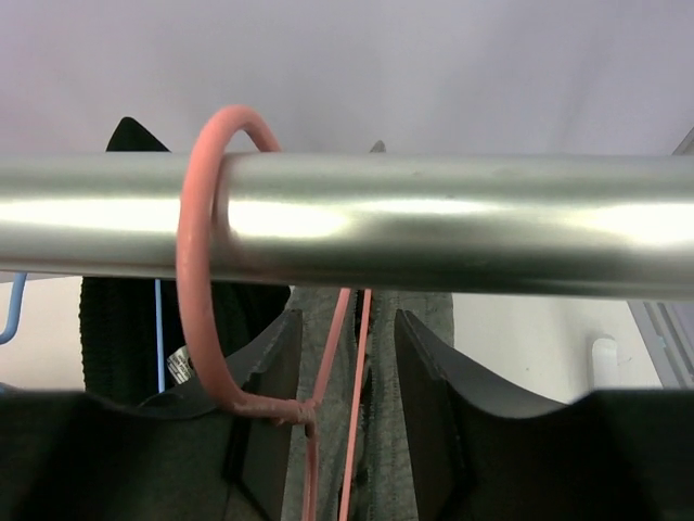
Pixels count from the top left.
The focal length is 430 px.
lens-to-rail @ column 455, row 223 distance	0.07 metres.
